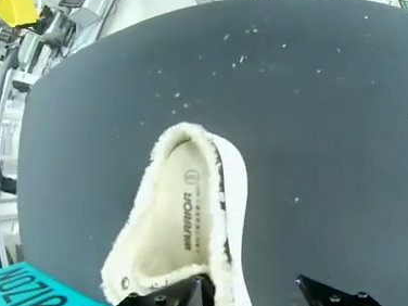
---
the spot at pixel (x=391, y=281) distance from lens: 131 millimeters.
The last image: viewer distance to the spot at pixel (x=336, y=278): 154 millimeters.
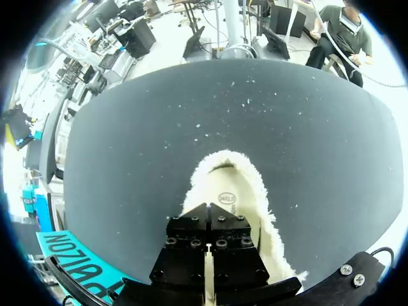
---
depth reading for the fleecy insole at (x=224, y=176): 122 millimeters.
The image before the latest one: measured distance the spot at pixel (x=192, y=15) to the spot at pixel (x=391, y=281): 365 millimeters.
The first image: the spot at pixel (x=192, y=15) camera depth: 254 millimeters.
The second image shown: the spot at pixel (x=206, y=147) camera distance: 162 millimeters.
